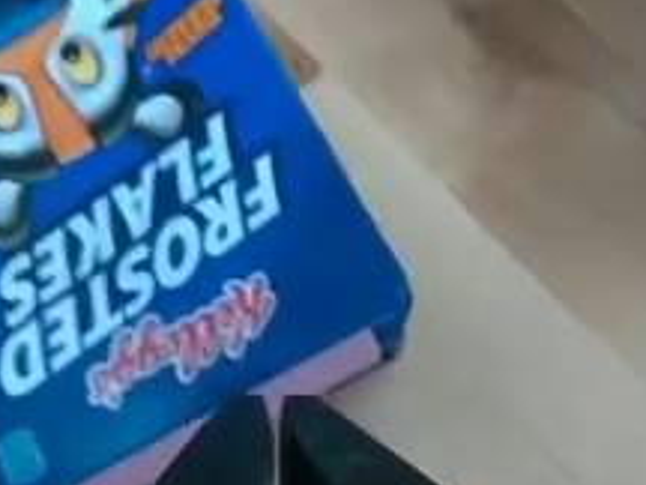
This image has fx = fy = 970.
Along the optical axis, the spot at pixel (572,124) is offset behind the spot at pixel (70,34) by 4.0 cm.
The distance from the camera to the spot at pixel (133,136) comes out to 15.3 cm.
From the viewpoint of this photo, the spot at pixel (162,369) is 14.5 cm away.
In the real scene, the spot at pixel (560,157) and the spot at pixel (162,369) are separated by 9.3 cm, point to point.
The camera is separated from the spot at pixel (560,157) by 19.5 cm.
